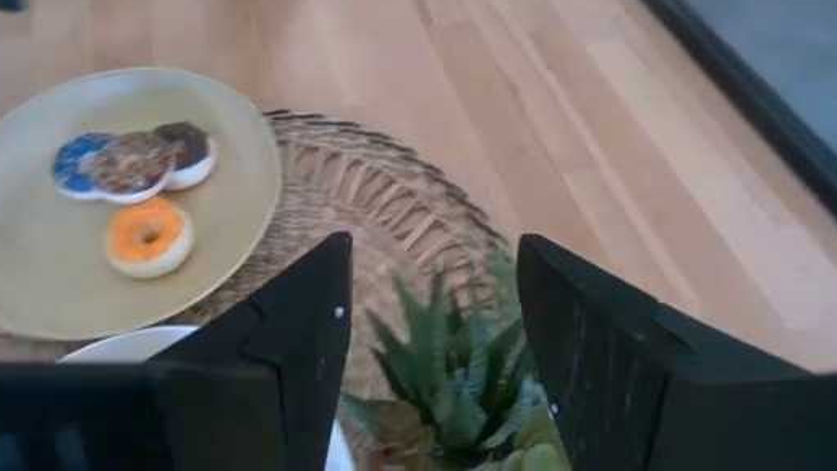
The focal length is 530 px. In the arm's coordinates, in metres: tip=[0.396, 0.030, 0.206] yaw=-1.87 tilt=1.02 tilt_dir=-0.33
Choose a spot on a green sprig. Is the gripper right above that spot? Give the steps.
Green sprig: at (449, 373)
Spot straight below the gripper: (401, 409)
Error right in the picture ≈ 0.020 m
Error up in the picture ≈ 0.016 m
Picture right, in the arm's axes = (cos(yaw), sin(yaw)) = (cos(-1.87), sin(-1.87)) = (-0.295, -0.956)
Picture up, in the arm's axes = (-sin(yaw), cos(yaw)) = (0.956, -0.295)
Move = error right × picture right + error up × picture up = 0.020 × (-0.295, -0.956) + 0.016 × (0.956, -0.295) = (0.009, -0.024) m
New position = tip + move = (0.396, 0.030) + (0.009, -0.024) = (0.405, 0.006) m
Distance to move = √(0.009² + (-0.024)²) = 0.026 m
Lined up (within 0.02 m)? 0.026 ≥ 0.02, so no
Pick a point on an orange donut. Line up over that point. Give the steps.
Orange donut: at (144, 238)
Spot straight below the gripper: (401, 409)
Error right in the picture ≈ -0.148 m
Error up in the picture ≈ 0.111 m
Picture right, in the arm's axes = (cos(yaw), sin(yaw)) = (cos(-1.87), sin(-1.87)) = (-0.295, -0.956)
Picture up, in the arm's axes = (-sin(yaw), cos(yaw)) = (0.956, -0.295)
Move = error right × picture right + error up × picture up = -0.148 × (-0.295, -0.956) + 0.111 × (0.956, -0.295) = (0.150, 0.109) m
New position = tip + move = (0.396, 0.030) + (0.150, 0.109) = (0.546, 0.139) m
Distance to move = √(0.150² + 0.109²) = 0.185 m
Already lined up (within 0.02 m)? 0.185 ≥ 0.02, so no
